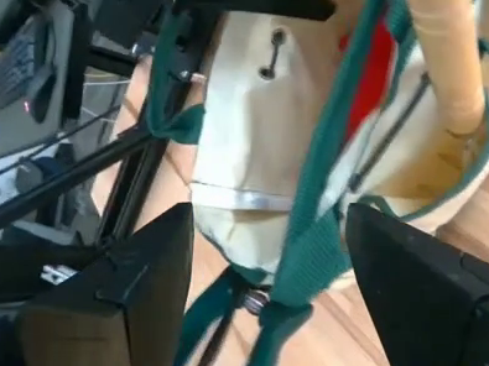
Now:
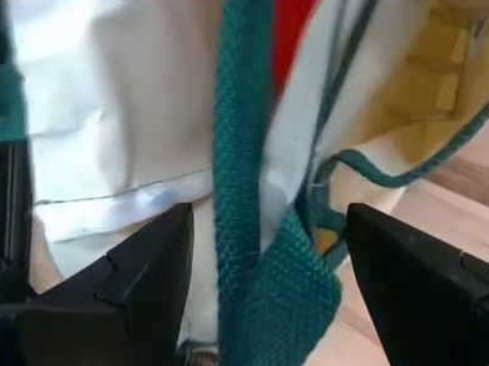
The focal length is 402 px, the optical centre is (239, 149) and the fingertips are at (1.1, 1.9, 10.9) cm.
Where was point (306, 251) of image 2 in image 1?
[337, 231]
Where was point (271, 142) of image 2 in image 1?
[331, 176]
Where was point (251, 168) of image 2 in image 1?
[318, 188]
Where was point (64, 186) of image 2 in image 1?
[209, 175]
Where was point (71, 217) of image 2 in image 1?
[208, 193]
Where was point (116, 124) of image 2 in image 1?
[247, 150]
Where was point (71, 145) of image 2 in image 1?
[219, 154]
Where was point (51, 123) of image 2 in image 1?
[212, 140]
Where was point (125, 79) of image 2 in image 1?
[257, 126]
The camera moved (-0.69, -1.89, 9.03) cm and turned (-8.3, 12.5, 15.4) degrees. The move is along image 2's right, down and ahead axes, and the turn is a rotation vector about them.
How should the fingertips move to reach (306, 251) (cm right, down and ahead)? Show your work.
Same point in image 1: (337, 231)
Lens distortion: small
With the camera's turn undone = (337, 231) rotated by (8.3, -12.5, -15.4) degrees = (257, 154)
Parallax in y = 154 - 251 = -97 px
Pixels from centre = 154 - 149 = 5 px
Depth = (focal length × move down - pixels from centre × move ahead) / parallax = (402 × (-1.89) - 5 × 9.03) / (-97) = (-759.78 - 45.15) / (-97) = -804.93 / (-97) = 8.3 cm
Right of the camera = (x - centre x) × depth / focal length = (306 - 239) × 8.3 / 402 = 1.4 cm
Down from the camera = (y - centre y) × depth / focal length = (251 - 149) × 8.3 / 402 = 2.1 cm
From the fingertips = (right, down, depth) - fingertips = (1.4, 2.1, 8.3) - (1.1, 1.9, 10.9) = (0.3, 0.2, -2.6) cm
Between the fingers? maybe
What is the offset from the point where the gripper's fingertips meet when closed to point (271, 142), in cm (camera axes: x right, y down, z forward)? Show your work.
Same point in image 1: (331, 176)
Lens distortion: small
With the camera's turn undone = (331, 176) rotated by (8.3, -12.5, -15.4) degrees = (239, 105)
Parallax in y = 105 - 142 = -37 px
Pixels from centre = 105 - 149 = -44 px
Depth = (focal length × move down - pixels from centre × move ahead) / parallax = (402 × (-1.89) - (-44) × 9.03) / (-37) = (-759.78 - (-397.32)) / (-37) = -362.46 / (-37) = 9.8 cm
Right of the camera = (x - centre x) × depth / focal length = (271 - 239) × 9.8 / 402 = 0.8 cm
Down from the camera = (y - centre y) × depth / focal length = (142 - 149) × 9.8 / 402 = -0.2 cm
From the fingertips = (right, down, depth) - fingertips = (0.8, -0.2, 9.8) - (1.1, 1.9, 10.9) = (-0.3, -2.1, -1.1) cm
Between the fingers? no
